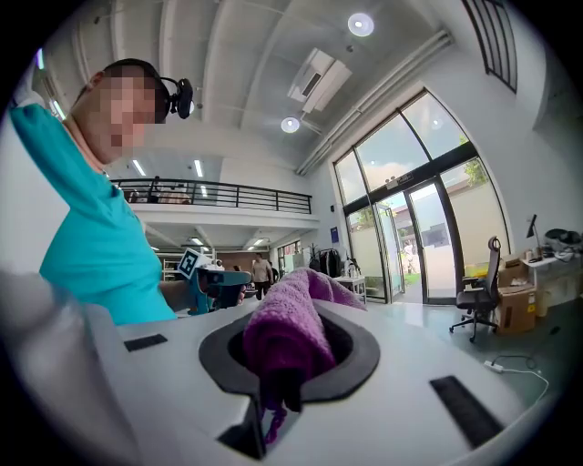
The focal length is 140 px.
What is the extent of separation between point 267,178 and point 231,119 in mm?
2534

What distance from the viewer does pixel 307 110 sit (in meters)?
3.114

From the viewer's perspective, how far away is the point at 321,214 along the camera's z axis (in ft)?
15.203

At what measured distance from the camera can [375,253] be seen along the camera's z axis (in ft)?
10.323

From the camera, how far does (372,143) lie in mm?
3171

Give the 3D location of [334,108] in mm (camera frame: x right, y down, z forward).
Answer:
(1332, -3887, 3431)

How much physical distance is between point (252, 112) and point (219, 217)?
3550mm

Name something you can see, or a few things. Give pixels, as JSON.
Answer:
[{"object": "cloth", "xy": [291, 332]}]

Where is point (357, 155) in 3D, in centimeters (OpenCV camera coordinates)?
(194.7, -226.9, 362.3)

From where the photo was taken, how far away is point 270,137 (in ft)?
15.079

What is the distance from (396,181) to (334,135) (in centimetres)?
227.8

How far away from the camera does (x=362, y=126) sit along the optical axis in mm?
3005

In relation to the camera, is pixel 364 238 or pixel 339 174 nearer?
pixel 364 238

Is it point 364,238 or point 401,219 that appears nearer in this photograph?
point 401,219

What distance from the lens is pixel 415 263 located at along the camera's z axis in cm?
237.1

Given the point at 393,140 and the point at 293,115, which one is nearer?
the point at 393,140

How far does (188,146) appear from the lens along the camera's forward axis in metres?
3.472

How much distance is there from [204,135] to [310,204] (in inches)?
180.98
